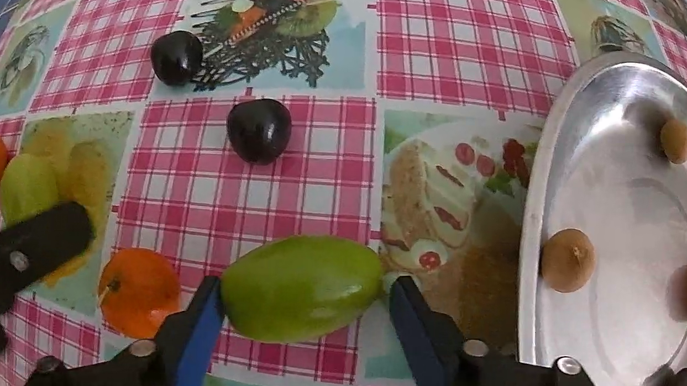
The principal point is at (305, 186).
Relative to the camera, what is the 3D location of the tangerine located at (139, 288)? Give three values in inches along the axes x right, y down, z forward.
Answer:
(-2.5, 1.4, 4.5)
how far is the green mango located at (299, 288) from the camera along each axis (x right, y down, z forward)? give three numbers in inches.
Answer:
(-0.1, 1.2, 4.1)
